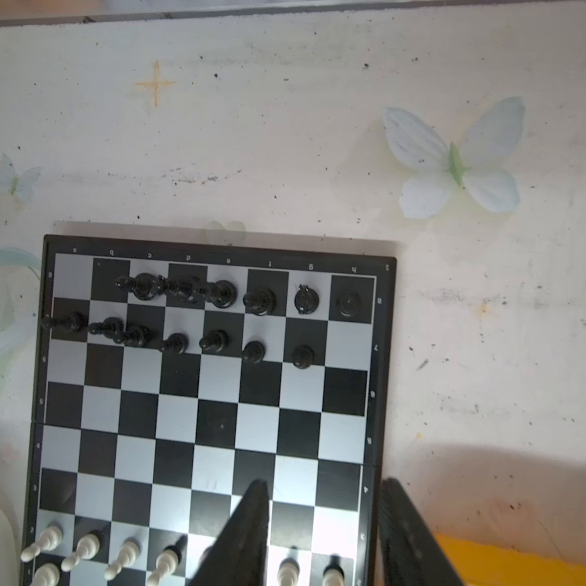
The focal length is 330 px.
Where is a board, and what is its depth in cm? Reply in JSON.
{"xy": [219, 421], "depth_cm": 25.0}
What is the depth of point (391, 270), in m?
0.240
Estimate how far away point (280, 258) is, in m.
0.247
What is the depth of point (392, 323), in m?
0.255
